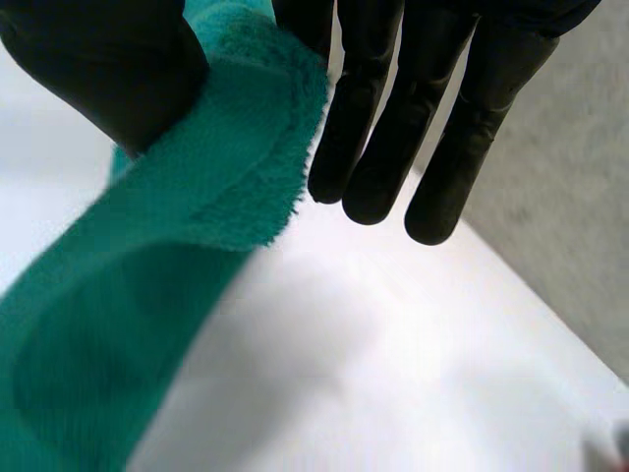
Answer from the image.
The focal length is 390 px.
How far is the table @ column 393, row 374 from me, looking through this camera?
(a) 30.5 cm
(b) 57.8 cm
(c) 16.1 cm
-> (a) 30.5 cm
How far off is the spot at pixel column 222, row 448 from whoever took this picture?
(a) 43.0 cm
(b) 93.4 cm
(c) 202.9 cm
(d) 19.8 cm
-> (d) 19.8 cm
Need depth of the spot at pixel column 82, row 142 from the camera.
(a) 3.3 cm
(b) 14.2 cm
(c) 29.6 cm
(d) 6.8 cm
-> (c) 29.6 cm
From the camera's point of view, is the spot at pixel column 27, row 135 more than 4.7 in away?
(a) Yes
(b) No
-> (a) Yes
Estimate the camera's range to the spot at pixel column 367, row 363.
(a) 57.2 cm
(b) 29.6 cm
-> (b) 29.6 cm
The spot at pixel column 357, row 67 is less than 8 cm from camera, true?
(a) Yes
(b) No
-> (b) No
